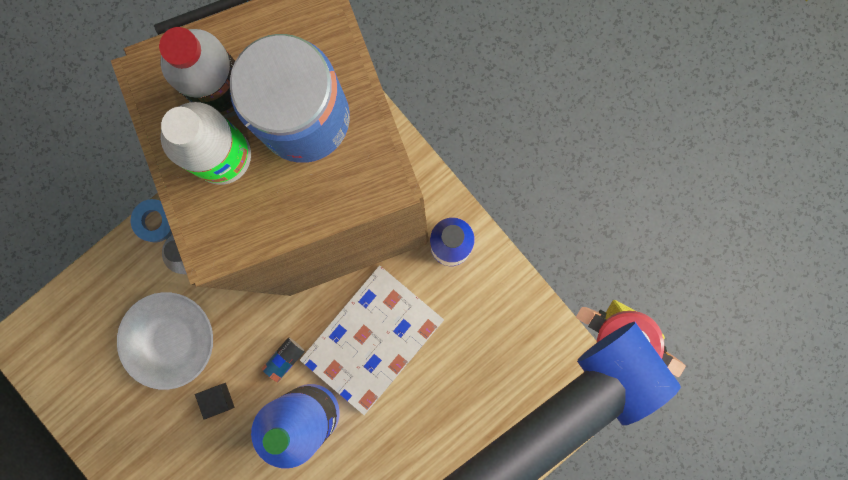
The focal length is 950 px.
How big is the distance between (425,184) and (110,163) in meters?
1.017

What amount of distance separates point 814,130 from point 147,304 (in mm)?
1532

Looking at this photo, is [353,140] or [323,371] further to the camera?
[323,371]

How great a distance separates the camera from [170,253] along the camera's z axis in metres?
1.310

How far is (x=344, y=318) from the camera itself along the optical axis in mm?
1421

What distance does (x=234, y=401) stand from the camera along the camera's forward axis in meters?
1.430

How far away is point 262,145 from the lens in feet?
2.911

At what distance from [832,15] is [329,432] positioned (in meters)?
1.574

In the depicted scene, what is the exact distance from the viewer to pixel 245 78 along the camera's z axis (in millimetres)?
752

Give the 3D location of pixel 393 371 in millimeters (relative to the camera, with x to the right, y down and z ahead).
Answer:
(-46, 197, 1414)

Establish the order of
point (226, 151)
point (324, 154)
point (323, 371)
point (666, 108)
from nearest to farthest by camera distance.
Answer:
point (226, 151)
point (324, 154)
point (323, 371)
point (666, 108)

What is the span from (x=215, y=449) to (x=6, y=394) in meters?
0.382

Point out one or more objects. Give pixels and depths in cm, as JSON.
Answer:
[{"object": "bottle", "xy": [295, 425], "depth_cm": 115.7}]

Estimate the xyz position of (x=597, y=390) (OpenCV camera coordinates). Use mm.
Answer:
(160, 139, 874)

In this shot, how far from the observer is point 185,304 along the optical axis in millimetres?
1419

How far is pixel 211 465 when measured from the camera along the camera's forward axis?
4.671ft

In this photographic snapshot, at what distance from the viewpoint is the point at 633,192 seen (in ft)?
7.030

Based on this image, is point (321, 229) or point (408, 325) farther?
point (408, 325)
